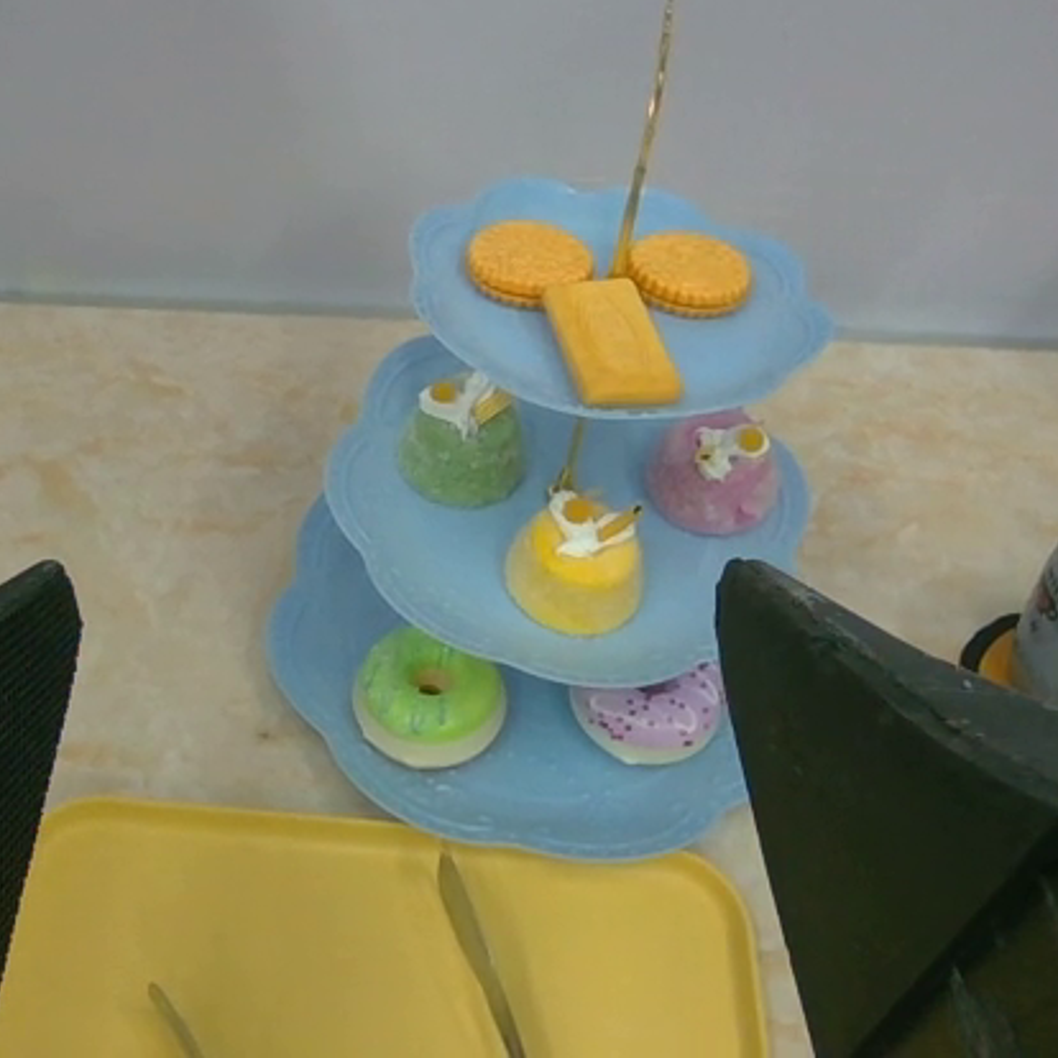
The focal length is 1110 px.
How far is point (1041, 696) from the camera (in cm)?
50.6
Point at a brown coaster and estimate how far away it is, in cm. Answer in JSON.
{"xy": [997, 635], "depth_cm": 55.1}
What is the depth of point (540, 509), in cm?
44.4
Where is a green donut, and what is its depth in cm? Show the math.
Location: (428, 688)
Edges: (363, 663), (491, 722)
Apparent size = sqrt((491 - 363)^2 + (722 - 663)^2) = 141 px
Real size ≈ 6.2 cm
Distance = focal length * real size / apparent size = 1110 * 6.2 / 141 = 48.8 cm
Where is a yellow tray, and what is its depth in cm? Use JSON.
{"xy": [269, 911], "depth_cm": 45.3}
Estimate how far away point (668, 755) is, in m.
0.486
